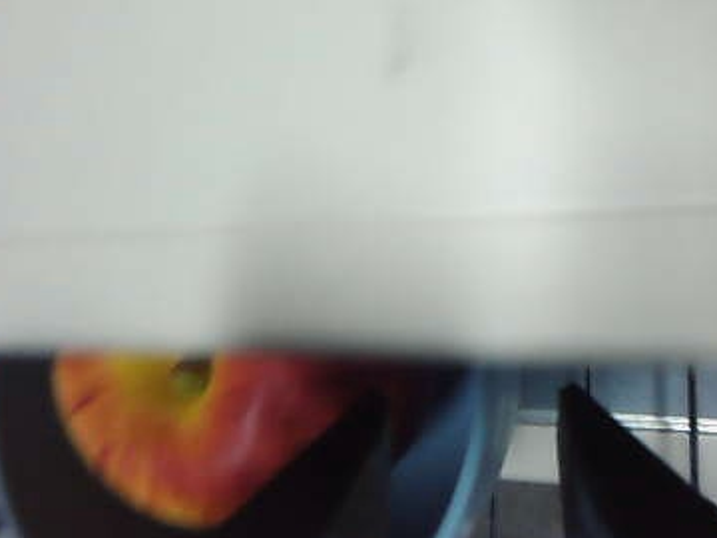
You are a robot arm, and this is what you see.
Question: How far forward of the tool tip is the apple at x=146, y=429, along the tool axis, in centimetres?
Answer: Roughly 2.8 cm

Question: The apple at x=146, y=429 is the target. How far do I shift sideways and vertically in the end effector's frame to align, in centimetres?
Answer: 5.7 cm left; 2.1 cm down

